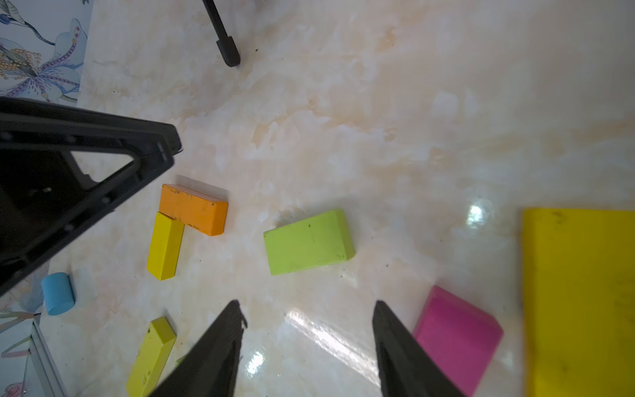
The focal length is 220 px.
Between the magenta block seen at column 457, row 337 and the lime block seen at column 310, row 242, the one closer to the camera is the magenta block.
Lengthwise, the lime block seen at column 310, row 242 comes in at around six centimetres.
